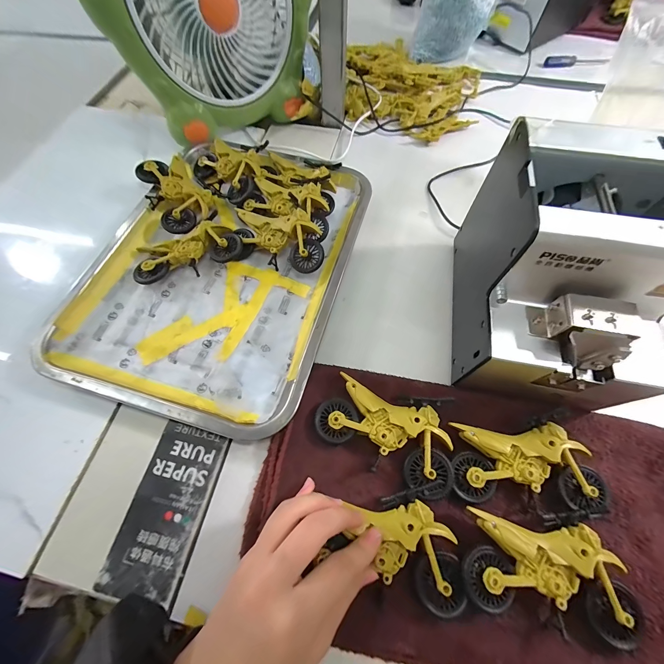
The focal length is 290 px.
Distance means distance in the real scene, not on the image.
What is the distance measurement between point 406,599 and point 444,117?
1.900ft

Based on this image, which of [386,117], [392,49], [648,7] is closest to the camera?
[648,7]

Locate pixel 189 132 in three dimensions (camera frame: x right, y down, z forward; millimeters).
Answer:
(-194, -271, 401)

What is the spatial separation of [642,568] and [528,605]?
3.61 inches

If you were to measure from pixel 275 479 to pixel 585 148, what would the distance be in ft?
1.122

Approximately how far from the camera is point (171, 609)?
212mm

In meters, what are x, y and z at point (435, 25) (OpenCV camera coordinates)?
(0.171, -0.504, 0.485)

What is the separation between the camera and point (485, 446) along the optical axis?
0.239 m

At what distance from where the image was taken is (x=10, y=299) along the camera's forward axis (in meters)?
0.584

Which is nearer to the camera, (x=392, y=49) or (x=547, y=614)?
(x=547, y=614)

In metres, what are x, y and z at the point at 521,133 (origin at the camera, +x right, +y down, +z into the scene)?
(0.142, -0.148, 0.220)

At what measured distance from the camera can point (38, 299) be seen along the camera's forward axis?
0.649 metres

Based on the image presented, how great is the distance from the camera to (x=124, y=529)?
0.231 m

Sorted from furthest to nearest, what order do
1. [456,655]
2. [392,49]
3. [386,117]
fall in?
1. [392,49]
2. [386,117]
3. [456,655]

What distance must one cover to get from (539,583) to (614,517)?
0.090 m

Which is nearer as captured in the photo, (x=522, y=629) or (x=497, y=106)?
(x=522, y=629)

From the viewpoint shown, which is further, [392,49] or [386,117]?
[392,49]

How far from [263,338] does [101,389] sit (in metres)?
0.147

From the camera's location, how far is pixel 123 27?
1.044 feet

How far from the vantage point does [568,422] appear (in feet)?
0.852

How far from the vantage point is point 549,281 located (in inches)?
8.80

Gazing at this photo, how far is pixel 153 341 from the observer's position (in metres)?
0.294

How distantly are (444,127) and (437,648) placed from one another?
22.79 inches
